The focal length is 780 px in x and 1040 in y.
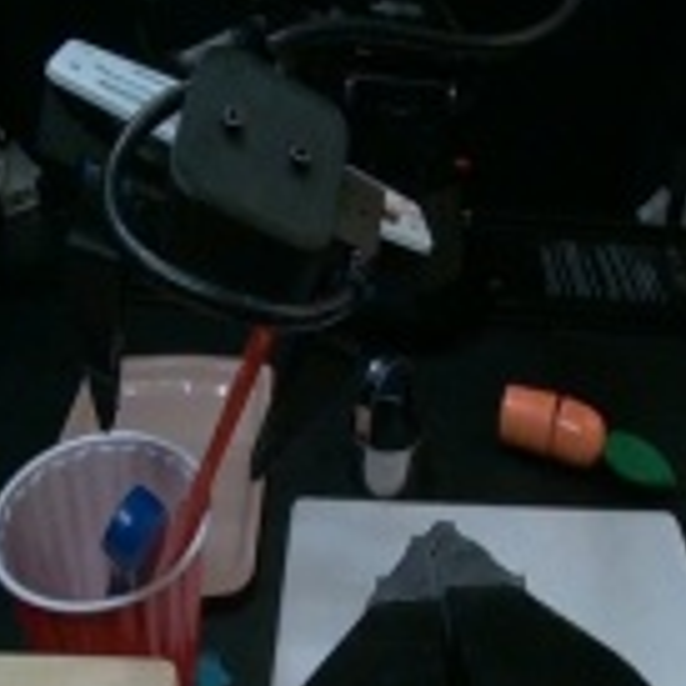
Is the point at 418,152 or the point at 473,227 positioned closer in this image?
the point at 418,152

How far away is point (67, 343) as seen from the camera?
67.7 centimetres

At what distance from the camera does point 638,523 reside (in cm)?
49.1

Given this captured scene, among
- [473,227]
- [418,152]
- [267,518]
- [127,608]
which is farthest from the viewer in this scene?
[473,227]

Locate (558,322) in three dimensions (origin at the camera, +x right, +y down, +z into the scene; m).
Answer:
(0.192, -0.014, 0.680)

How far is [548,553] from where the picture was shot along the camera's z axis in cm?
47.4

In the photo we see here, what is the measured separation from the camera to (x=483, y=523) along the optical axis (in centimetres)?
49.5

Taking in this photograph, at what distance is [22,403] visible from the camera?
61.1 cm

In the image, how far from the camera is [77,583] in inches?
14.75

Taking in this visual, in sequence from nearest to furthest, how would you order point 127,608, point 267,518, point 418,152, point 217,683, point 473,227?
point 127,608
point 217,683
point 267,518
point 418,152
point 473,227

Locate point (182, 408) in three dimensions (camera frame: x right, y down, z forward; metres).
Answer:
(-0.120, 0.038, 0.600)

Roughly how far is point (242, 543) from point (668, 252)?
0.517 meters

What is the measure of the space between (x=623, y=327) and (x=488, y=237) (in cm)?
16.6

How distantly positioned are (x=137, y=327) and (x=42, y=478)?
338 mm

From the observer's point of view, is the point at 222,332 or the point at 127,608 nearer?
the point at 127,608

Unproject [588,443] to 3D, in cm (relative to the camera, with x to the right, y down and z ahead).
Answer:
(16.9, 5.1, 51.6)

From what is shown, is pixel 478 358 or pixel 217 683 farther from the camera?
pixel 478 358

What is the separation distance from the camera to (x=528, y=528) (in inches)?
19.35

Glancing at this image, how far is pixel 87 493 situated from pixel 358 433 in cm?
18.9

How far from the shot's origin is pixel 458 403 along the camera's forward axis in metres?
0.600

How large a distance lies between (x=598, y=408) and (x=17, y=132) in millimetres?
607

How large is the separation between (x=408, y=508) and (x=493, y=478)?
2.71 inches

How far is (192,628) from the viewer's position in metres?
0.353
